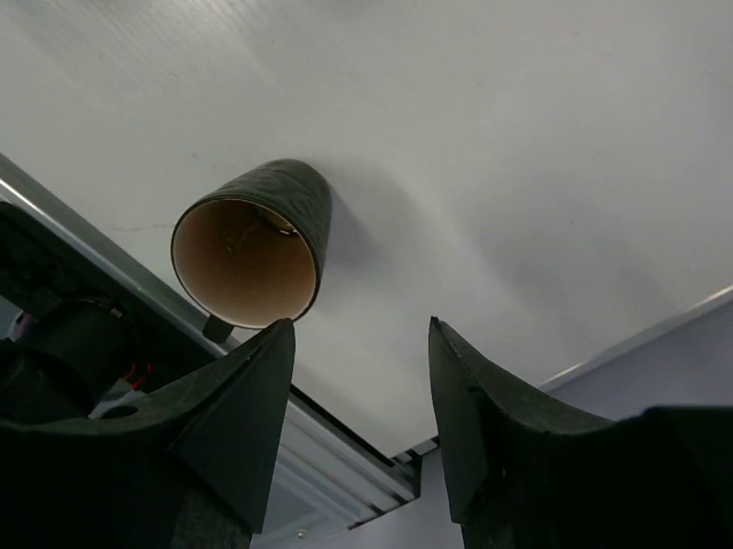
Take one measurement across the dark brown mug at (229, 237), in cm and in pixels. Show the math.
Actual span ≈ 6.5 cm
Edges: (174, 229), (324, 252)
Apparent span = √((324 − 174)² + (252 − 229)²) = 152 px
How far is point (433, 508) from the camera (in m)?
0.38
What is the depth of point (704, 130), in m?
0.22
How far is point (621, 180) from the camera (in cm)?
23.9
